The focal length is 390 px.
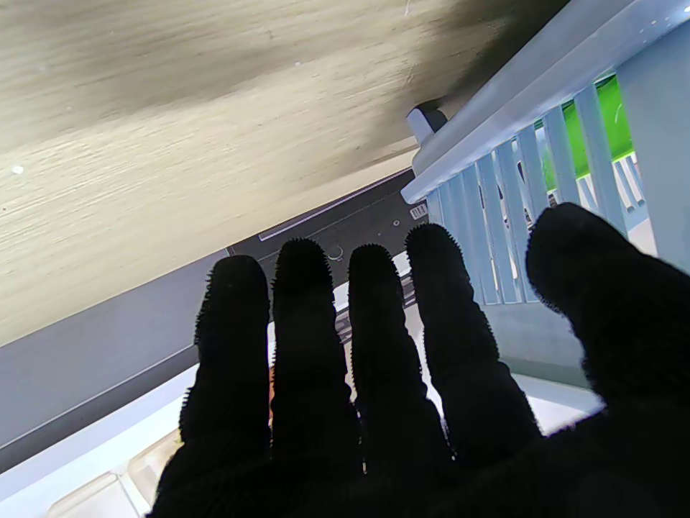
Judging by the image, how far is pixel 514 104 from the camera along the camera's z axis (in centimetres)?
18.1

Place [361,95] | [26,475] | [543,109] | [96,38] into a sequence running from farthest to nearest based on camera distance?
[26,475] > [361,95] > [543,109] > [96,38]

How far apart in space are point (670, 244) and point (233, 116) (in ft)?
0.66

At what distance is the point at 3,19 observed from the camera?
4.17 inches

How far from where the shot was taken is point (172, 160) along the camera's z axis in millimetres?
219

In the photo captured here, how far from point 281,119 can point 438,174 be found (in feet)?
0.37

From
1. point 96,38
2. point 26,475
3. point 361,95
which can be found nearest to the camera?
point 96,38

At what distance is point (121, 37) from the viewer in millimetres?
127

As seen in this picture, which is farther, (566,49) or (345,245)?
(345,245)

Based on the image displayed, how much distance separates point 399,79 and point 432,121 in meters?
0.08

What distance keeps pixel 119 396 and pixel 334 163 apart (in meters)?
0.39

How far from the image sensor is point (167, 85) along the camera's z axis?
0.16 m

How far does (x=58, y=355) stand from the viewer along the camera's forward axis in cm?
48.6

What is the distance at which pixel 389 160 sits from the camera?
1.522ft

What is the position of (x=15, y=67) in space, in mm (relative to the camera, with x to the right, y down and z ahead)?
(-95, -55, 121)

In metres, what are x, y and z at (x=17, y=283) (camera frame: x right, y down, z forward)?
(-0.226, 0.017, 0.293)

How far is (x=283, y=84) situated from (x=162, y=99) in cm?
5.8

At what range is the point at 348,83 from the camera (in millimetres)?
224

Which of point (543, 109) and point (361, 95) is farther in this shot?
point (361, 95)

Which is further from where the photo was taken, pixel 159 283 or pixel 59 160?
pixel 159 283

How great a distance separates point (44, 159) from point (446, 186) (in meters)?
0.23

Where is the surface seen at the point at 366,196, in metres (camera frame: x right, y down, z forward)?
(0.035, -0.093, 0.586)

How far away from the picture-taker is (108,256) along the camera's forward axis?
327 mm
